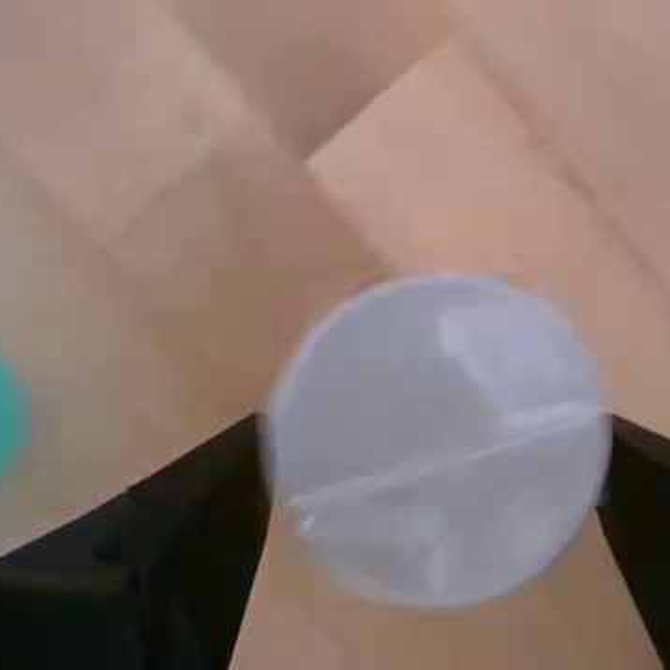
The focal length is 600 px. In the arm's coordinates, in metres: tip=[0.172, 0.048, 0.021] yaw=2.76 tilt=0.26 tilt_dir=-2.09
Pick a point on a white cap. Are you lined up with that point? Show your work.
White cap: at (440, 434)
Spot straight below the gripper: (444, 436)
Offset right in the image ≈ -0.004 m
Offset up in the image ≈ 0.006 m
Image right, in the arm's axes = (cos(yaw), sin(yaw)) = (cos(2.76), sin(2.76)) = (-0.928, 0.372)
Image up, in the arm's axes = (-sin(yaw), cos(yaw)) = (-0.372, -0.928)
Move = offset right × image right + offset up × image up = -0.004 × (-0.928, 0.372) + 0.006 × (-0.372, -0.928) = (0.001, -0.007) m
New position = tip + move = (0.172, 0.048) + (0.001, -0.007) = (0.173, 0.041) m
Distance to move = √(0.001² + (-0.007)²) = 0.007 m
Lined up (within 0.02 m)? 0.007 < 0.02, so yes
